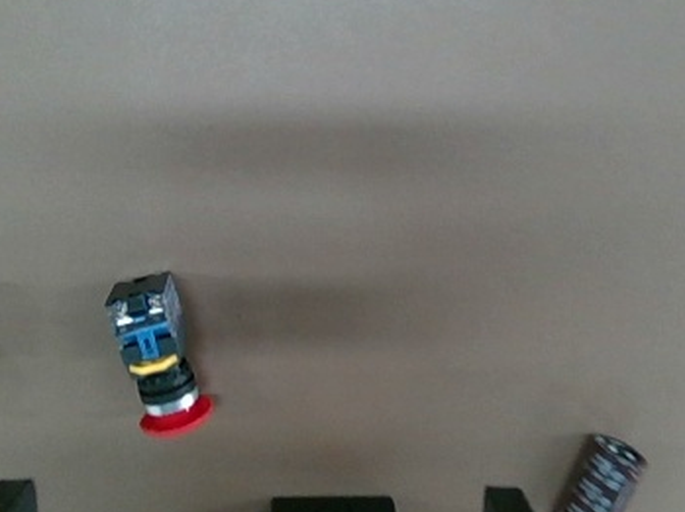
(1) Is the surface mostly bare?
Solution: Yes, mostly bare.
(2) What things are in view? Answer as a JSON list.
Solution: ["push-button switch", "dark cylinder with pale markings", "black gripper parts", "plain surface"]
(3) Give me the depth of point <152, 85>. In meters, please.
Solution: Looks like 0.367 m.
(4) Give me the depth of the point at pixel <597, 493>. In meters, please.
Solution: About 0.422 m.
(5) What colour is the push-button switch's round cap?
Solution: Red
